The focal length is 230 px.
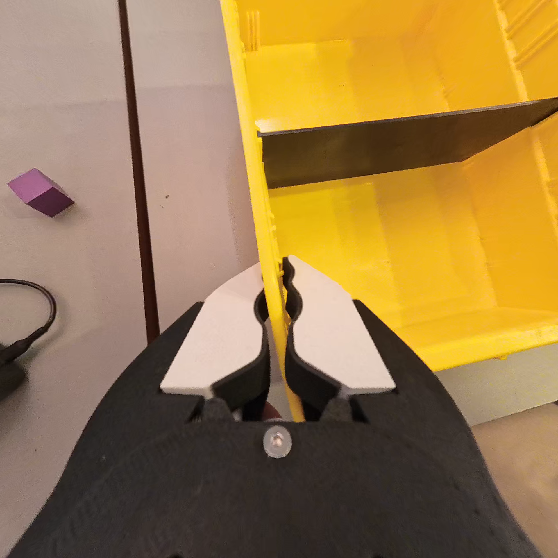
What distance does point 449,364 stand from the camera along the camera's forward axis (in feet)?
0.463

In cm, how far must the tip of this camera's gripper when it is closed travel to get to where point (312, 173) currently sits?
8.3

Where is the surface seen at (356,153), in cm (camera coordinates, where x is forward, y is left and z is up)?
(16.3, -5.4, 8.8)

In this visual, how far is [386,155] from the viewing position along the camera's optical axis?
174 mm

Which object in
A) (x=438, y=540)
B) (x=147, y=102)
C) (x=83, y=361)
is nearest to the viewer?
(x=438, y=540)

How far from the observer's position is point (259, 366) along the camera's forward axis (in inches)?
2.74

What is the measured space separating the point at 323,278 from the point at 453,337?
109 mm

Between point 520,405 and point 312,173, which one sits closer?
point 312,173

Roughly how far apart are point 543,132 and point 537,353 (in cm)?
19.4

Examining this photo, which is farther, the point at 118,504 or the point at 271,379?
the point at 271,379

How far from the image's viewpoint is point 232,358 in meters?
0.071

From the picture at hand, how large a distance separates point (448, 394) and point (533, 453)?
0.269 meters

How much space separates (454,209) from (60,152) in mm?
375

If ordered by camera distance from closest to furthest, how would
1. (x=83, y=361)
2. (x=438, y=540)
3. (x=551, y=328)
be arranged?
1. (x=438, y=540)
2. (x=551, y=328)
3. (x=83, y=361)

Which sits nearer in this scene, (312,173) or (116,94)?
(312,173)

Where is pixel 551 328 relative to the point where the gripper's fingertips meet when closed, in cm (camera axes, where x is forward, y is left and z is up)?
(0.3, -17.0, -4.1)

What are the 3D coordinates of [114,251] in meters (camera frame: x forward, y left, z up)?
(0.214, 0.151, 0.025)

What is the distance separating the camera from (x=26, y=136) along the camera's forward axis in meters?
0.228

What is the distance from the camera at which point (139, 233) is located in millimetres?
221

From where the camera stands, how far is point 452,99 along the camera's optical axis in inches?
8.13

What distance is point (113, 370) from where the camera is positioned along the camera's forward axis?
19.3cm

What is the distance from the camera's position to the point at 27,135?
22.8cm

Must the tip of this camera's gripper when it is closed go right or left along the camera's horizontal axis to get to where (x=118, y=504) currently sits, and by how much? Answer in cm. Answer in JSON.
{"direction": "left", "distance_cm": 2.9}

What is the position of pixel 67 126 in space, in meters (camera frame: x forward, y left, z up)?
(0.235, 0.212, 0.153)

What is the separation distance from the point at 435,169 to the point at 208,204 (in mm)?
209

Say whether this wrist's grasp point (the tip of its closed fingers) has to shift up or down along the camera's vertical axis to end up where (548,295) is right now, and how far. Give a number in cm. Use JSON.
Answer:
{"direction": "down", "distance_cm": 2.2}

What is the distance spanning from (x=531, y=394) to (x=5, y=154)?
1.768 ft
